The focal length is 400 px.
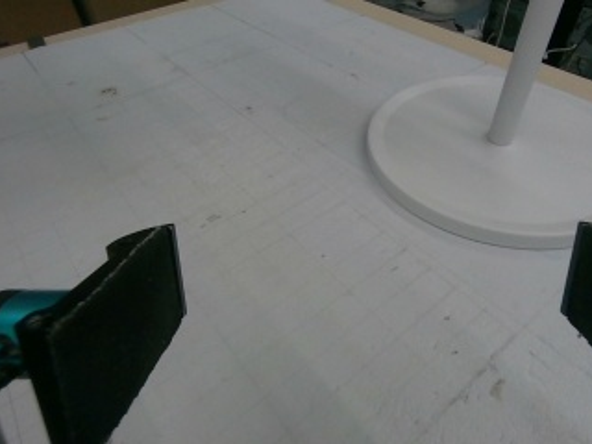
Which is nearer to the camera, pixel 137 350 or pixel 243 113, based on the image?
pixel 137 350

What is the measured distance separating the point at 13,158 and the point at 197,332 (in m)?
0.249

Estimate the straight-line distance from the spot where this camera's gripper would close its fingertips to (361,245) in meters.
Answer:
0.143

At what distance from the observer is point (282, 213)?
278 millimetres

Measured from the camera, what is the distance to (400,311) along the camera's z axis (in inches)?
8.46

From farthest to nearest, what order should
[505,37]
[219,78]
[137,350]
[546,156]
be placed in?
[505,37] > [219,78] > [546,156] > [137,350]

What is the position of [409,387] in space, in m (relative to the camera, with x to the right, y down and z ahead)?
(0.054, 0.078, 0.186)

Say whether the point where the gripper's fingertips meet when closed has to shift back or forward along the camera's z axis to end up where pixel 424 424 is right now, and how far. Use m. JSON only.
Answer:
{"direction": "forward", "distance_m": 0.063}

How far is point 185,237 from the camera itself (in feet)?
0.883

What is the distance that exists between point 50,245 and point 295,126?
0.667 ft

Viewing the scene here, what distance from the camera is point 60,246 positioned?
27.2cm

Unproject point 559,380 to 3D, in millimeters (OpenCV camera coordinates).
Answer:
(126, 76, 181)

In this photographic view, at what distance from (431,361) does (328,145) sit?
0.640ft

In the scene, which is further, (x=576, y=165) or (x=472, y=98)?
(x=472, y=98)

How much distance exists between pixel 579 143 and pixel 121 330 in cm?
33.8

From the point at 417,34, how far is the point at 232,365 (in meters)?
0.450

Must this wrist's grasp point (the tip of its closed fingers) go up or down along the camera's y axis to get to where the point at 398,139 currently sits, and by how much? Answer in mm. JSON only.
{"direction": "up", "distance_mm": 71}

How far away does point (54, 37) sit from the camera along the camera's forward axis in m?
0.540

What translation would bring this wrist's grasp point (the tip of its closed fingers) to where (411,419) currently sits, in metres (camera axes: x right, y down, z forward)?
(0.034, 0.082, 0.065)

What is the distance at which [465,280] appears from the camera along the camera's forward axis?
0.226 m

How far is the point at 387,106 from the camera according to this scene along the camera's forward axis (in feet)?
1.133

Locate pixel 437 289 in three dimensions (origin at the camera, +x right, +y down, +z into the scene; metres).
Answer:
(0.081, 0.038, 0.223)

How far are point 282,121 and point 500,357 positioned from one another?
25.9 cm

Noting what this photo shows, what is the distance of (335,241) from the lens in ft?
0.837

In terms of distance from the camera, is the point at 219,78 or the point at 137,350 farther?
the point at 219,78

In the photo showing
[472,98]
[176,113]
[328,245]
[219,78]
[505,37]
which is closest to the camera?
[328,245]

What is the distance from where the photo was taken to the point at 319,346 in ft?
0.674
